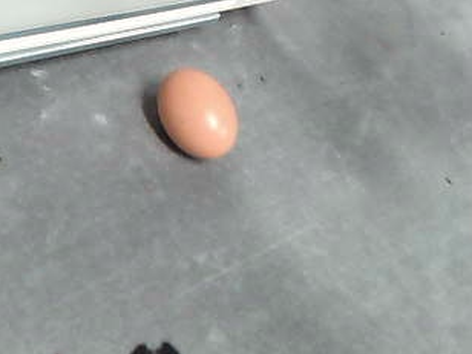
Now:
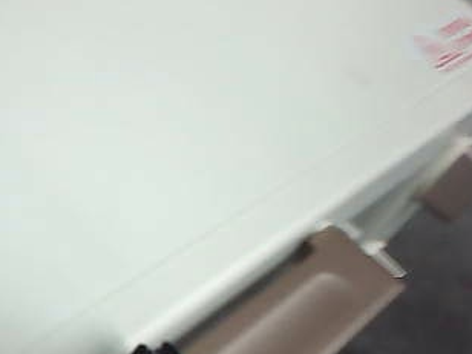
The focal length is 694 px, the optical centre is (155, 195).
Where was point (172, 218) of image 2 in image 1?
out of view
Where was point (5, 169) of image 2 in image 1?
out of view
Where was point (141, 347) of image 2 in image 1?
on the gripper
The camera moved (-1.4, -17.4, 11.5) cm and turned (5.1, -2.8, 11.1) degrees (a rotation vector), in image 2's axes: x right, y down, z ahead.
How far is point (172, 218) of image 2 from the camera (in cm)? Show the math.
Match in image 1: out of view, so can't triangulate
Depth by eye ≈ 16.7 cm
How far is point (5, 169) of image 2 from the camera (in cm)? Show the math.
Match in image 1: out of view, so can't triangulate
Depth by eye ≈ 16.4 cm
